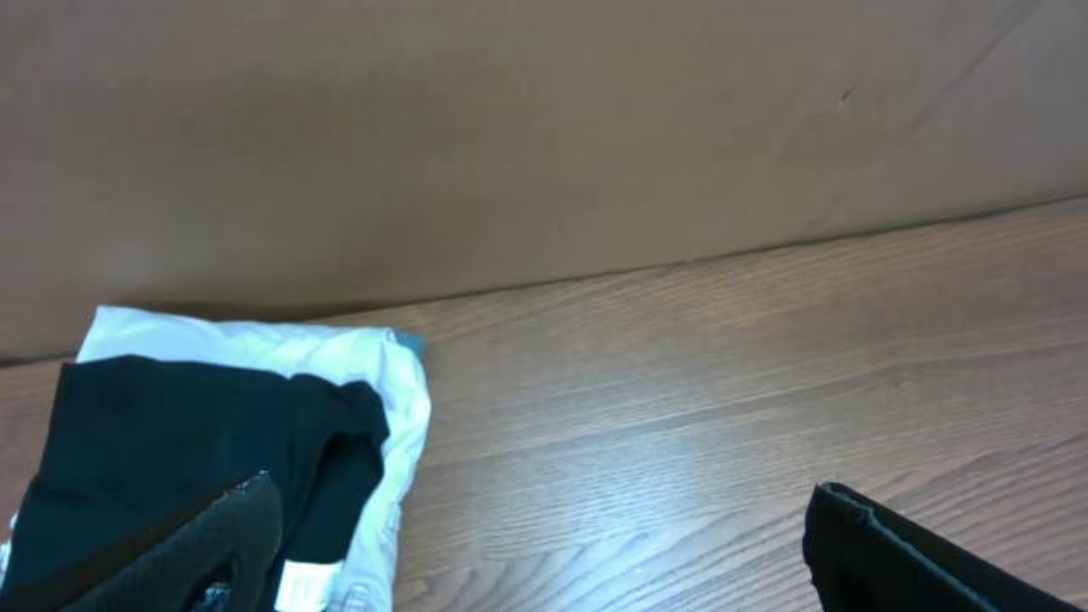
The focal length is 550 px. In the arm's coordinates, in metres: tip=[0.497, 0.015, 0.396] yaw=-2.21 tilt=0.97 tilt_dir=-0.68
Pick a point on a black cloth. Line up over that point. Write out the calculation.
Black cloth: pixel (167, 430)
Going straight down, the gripper lands at: (509, 593)
Offset right in the image ~ -0.216 m
Offset up in the image ~ 0.079 m
Image right, in the arm's axes = (cos(yaw), sin(yaw)) = (cos(-2.21), sin(-2.21)) = (-0.597, -0.803)
Image up, in the arm's axes = (-sin(yaw), cos(yaw)) = (0.803, -0.597)
Move = offset right * image right + offset up * image up = -0.216 * (-0.597, -0.803) + 0.079 * (0.803, -0.597) = (0.192, 0.126) m
Target = tip + move = (0.497, 0.015) + (0.192, 0.126) = (0.689, 0.141) m
Distance to move = sqrt(0.192**2 + 0.126**2) = 0.230 m
Lined up before moving (within 0.02 m)? 0.230 >= 0.02, so no
